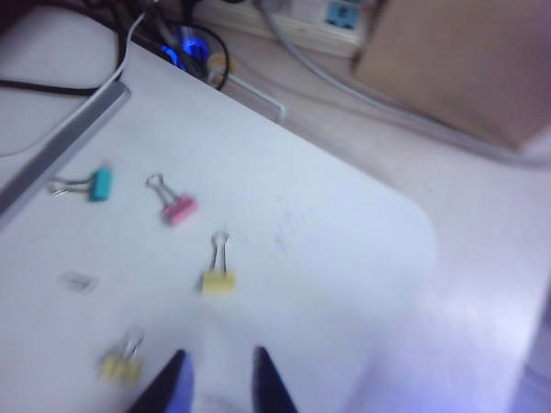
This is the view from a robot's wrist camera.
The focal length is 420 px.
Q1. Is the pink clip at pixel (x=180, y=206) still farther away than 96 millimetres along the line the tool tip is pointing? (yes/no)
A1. yes

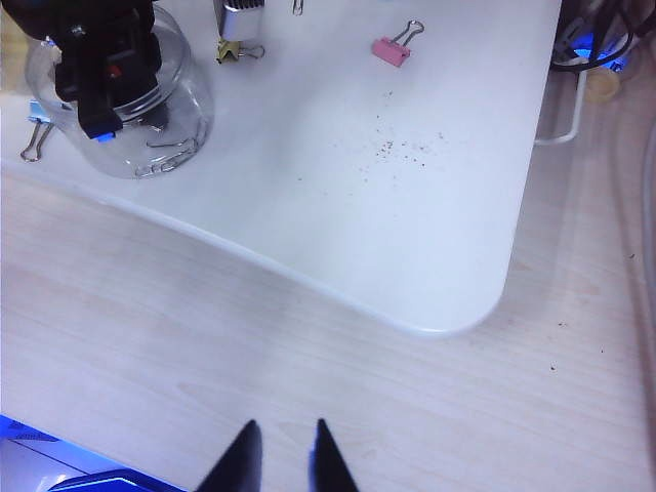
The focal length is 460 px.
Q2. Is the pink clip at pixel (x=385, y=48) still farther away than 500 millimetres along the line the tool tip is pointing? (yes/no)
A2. no

